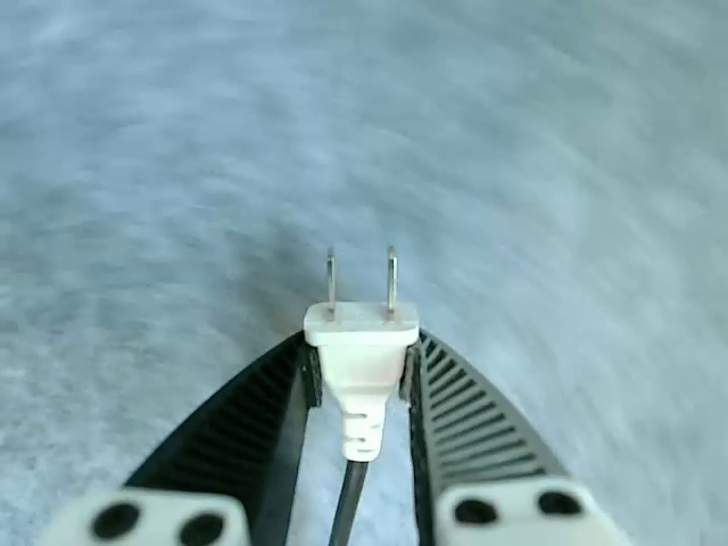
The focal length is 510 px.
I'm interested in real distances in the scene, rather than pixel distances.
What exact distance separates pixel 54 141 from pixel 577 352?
14.2 cm

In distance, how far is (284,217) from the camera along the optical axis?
12.3 centimetres

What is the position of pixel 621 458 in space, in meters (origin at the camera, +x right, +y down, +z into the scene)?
(0.080, 0.058, 0.161)

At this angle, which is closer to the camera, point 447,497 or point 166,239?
point 447,497

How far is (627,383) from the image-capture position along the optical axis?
0.496 ft

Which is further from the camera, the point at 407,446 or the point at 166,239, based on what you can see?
the point at 407,446

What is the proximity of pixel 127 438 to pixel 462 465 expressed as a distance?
0.100 m

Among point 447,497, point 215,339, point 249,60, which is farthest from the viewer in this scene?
point 215,339

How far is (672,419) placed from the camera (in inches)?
6.20

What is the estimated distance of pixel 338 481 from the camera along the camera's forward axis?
15.3cm

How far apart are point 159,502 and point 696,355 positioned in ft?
0.485

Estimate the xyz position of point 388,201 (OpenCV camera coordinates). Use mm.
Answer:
(6, -17, 125)

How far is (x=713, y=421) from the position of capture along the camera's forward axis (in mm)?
160

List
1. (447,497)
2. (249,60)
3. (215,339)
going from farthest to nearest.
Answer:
(215,339), (249,60), (447,497)

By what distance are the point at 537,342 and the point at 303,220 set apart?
0.073 meters

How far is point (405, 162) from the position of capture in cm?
12.2

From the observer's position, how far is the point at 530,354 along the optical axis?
0.474ft

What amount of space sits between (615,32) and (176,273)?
0.116 meters

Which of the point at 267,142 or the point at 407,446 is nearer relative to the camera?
the point at 267,142

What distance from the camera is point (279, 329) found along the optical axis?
0.438 ft

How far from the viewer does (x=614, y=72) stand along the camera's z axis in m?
0.118

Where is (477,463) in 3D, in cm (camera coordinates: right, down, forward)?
(1.8, 3.1, 8.4)

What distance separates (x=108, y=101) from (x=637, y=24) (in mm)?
117
